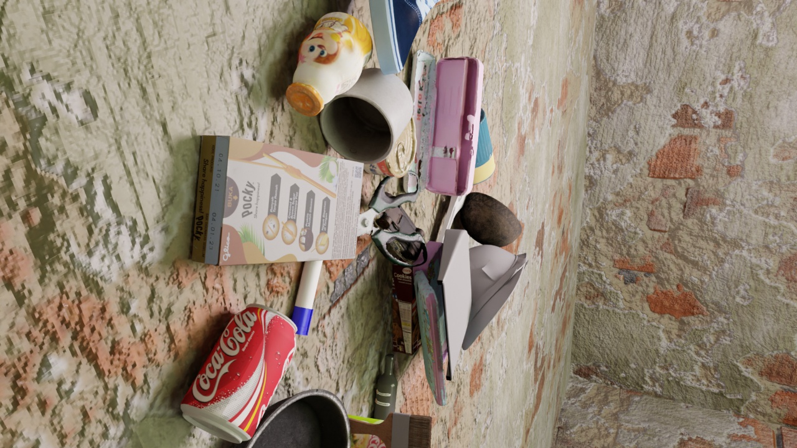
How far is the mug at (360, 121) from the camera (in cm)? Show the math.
Edges: (336, 151), (404, 83)
True size ~ 10.6 cm
Size in the image = sqrt((404 - 336)**2 + (151 - 83)**2) = 96 px
Focal length ~ 570 px
Depth = focal length * true size / size in the image = 570 * 10.6 / 96 = 62.9 cm
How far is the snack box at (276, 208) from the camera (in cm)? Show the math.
Edges: (195, 199), (360, 199)
True size ~ 15.2 cm
Size in the image = 360 - 195 = 165 px
Depth = focal length * true size / size in the image = 570 * 15.2 / 165 = 52.5 cm
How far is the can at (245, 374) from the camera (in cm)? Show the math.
Edges: (272, 309), (209, 433)
True size ~ 11.8 cm
Size in the image = sqrt((272 - 209)**2 + (433 - 309)**2) = 139 px
Depth = focal length * true size / size in the image = 570 * 11.8 / 139 = 48.4 cm
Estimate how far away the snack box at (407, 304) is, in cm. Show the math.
Edges: (403, 266), (405, 353)
True size ~ 13.1 cm
Size in the image = sqrt((405 - 403)**2 + (353 - 266)**2) = 87 px
Depth = focal length * true size / size in the image = 570 * 13.1 / 87 = 85.8 cm
